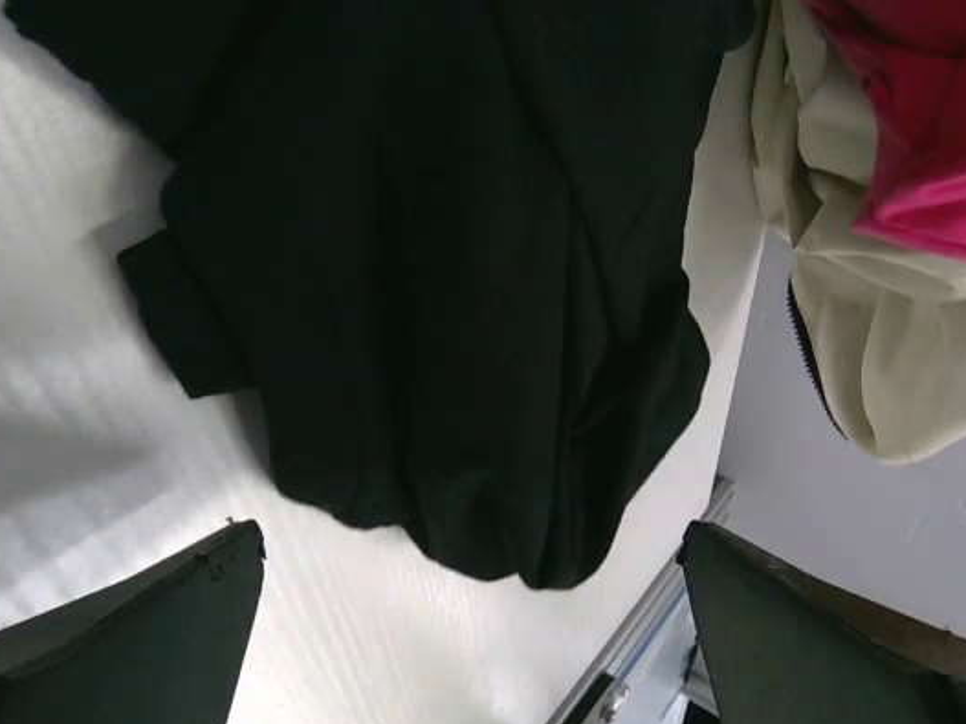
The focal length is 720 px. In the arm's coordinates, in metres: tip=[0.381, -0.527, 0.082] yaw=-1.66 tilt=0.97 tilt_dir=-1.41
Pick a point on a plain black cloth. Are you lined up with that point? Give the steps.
Plain black cloth: pixel (424, 200)
Spot straight below the gripper: (334, 464)
Gap right in the picture ≈ 0.017 m
Gap up in the picture ≈ 0.060 m
Picture right, in the arm's axes = (cos(yaw), sin(yaw)) = (cos(-1.66), sin(-1.66)) = (-0.089, -0.996)
Picture up, in the arm's axes = (-sin(yaw), cos(yaw)) = (0.996, -0.089)
Move = gap right · picture right + gap up · picture up = 0.017 · (-0.089, -0.996) + 0.060 · (0.996, -0.089) = (0.058, -0.022) m
Target = tip + move = (0.381, -0.527) + (0.058, -0.022) = (0.439, -0.549) m
Distance to move = √(0.058² + (-0.022)²) = 0.062 m
Lined up (within 0.02 m)? 0.062 ≥ 0.02, so no
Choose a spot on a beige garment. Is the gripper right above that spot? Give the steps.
Beige garment: pixel (928, 340)
Spot straight below the gripper: (334, 464)
Gap right in the picture ≈ 0.209 m
Gap up in the picture ≈ -0.033 m, after correcting for the viewing angle (in raw pixels, the point is above the landing spot)
Picture right, in the arm's axes = (cos(yaw), sin(yaw)) = (cos(-1.66), sin(-1.66)) = (-0.089, -0.996)
Picture up, in the arm's axes = (-sin(yaw), cos(yaw)) = (0.996, -0.089)
Move = gap right · picture right + gap up · picture up = 0.209 · (-0.089, -0.996) + (-0.033) · (0.996, -0.089) = (-0.051, -0.205) m
Target = tip + move = (0.381, -0.527) + (-0.051, -0.205) = (0.330, -0.732) m
Distance to move = √((-0.051)² + (-0.205)²) = 0.211 m
Lined up (within 0.02 m)? 0.211 ≥ 0.02, so no
